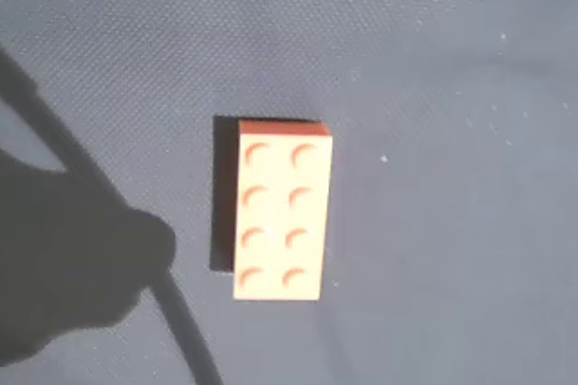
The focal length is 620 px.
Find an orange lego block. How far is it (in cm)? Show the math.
Pixel: (284, 156)
Edge pixels: (278, 299), (287, 122)
Apparent size = sqrt((287 - 278)^2 + (299 - 122)^2) = 177 px
Actual size: about 3.2 cm
Depth = focal length * actual size / apparent size = 620 * 3.2 / 177 = 11.2 cm
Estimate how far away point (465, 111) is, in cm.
11.4
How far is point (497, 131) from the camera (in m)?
0.115
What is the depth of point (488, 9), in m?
0.109
